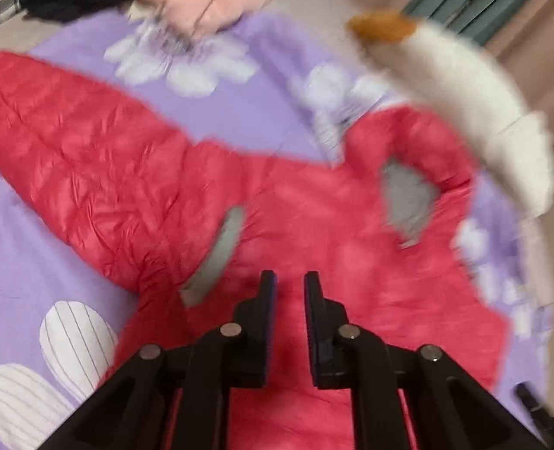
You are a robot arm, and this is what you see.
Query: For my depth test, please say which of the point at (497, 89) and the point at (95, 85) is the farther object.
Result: point at (497, 89)
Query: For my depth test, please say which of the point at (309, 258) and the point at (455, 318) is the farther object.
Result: point at (455, 318)
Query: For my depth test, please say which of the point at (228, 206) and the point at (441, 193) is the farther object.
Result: point at (441, 193)
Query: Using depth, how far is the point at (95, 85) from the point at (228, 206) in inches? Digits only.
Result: 6.4
